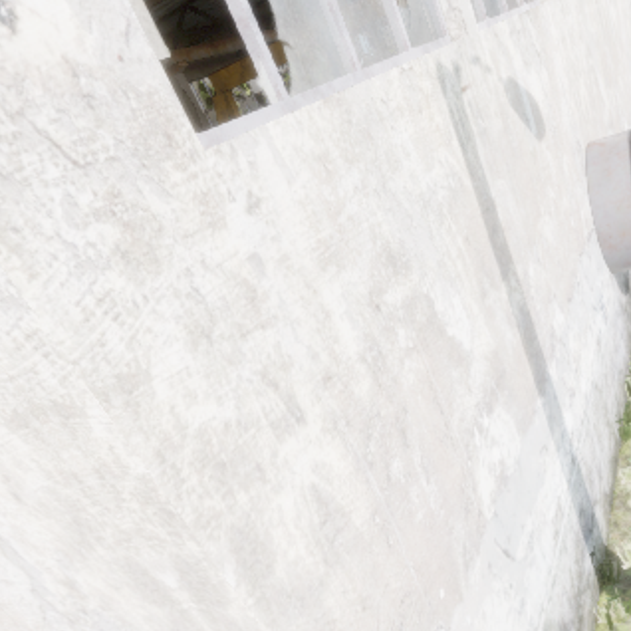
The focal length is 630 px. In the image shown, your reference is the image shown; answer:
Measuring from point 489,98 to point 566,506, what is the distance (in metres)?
3.79

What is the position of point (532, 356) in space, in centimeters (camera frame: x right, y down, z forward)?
(197, 36, 551)

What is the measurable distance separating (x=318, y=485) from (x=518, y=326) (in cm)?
319

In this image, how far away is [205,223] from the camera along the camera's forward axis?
2.58 metres

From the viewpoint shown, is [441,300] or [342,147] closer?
[342,147]

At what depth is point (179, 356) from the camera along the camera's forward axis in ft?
7.61

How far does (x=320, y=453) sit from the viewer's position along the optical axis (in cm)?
281

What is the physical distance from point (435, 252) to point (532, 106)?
3656mm

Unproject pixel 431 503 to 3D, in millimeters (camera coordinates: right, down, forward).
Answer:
(672, 1087, 3509)

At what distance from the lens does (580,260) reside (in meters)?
7.72

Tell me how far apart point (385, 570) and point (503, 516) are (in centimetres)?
166

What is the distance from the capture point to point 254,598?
7.59 feet

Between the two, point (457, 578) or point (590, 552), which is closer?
point (457, 578)

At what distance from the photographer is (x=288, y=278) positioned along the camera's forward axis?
290 centimetres

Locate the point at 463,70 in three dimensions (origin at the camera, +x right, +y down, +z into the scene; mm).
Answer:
(1216, -1919, 5288)

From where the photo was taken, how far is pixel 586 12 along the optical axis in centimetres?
1099

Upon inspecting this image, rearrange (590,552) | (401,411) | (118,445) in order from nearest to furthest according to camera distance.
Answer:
(118,445)
(401,411)
(590,552)

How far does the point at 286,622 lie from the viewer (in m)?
2.41

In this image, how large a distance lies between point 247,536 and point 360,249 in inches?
65.7

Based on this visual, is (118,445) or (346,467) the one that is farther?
(346,467)

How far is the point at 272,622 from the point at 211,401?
87 cm

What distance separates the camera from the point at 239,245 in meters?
2.70

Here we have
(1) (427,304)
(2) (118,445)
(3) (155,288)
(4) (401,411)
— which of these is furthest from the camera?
(1) (427,304)
